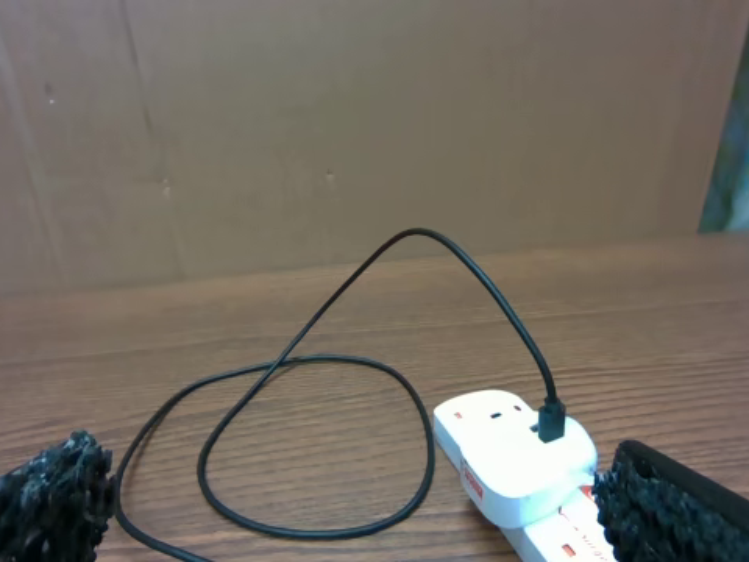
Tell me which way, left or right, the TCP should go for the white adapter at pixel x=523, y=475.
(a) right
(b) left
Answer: a
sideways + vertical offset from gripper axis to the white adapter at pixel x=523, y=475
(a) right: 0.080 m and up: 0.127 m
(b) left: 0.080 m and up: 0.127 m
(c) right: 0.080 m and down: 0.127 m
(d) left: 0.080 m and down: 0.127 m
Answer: c
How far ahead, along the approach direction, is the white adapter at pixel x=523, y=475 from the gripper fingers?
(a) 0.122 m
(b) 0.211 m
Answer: a
